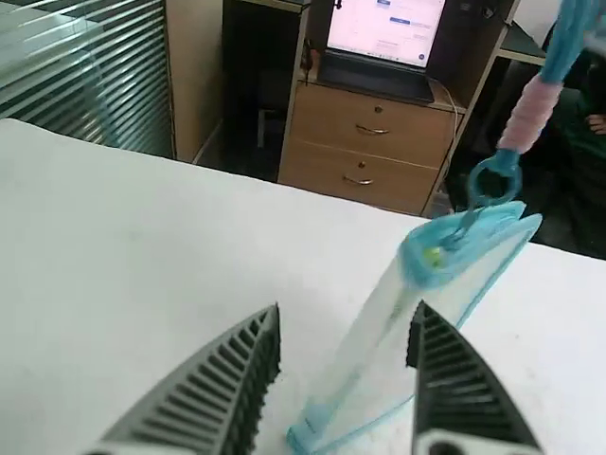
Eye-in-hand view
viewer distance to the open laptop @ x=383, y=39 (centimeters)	133
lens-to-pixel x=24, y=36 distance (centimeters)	67
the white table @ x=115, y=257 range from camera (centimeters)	42
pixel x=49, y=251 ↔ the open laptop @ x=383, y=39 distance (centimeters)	121
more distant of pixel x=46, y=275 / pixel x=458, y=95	pixel x=458, y=95
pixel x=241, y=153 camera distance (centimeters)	184
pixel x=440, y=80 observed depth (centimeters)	139
